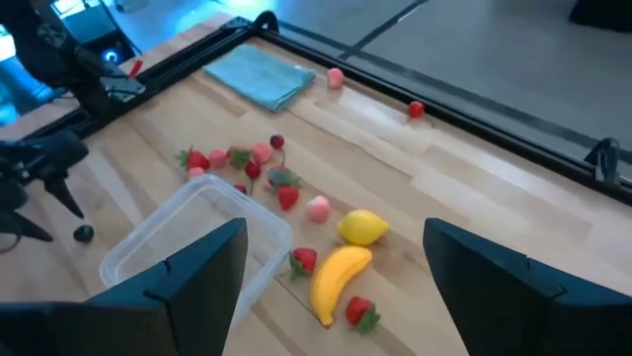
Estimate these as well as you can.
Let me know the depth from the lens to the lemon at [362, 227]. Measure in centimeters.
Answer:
About 38.8 centimeters.
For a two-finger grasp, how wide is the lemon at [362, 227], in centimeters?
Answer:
roughly 5.0 centimeters
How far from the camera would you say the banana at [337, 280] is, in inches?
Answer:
Somewhere near 14.2 inches.
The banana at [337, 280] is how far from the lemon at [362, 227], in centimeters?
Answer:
Estimated: 6.9 centimeters.
